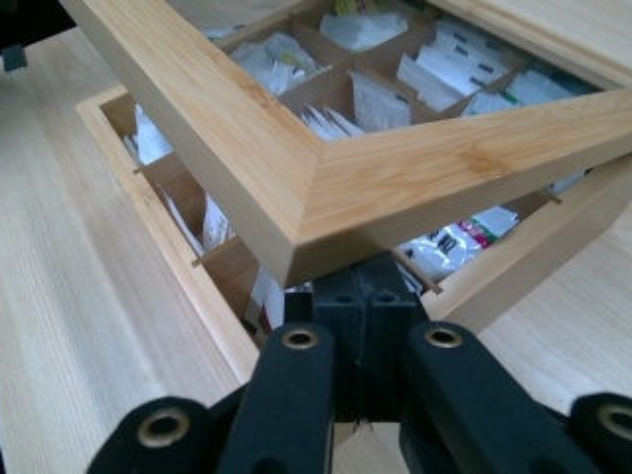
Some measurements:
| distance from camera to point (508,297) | 0.21 metres |
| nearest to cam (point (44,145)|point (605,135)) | Point (605,135) |
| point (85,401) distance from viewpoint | 0.22 metres |
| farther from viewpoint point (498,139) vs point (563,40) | Point (563,40) |
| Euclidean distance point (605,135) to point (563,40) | 0.11 metres |
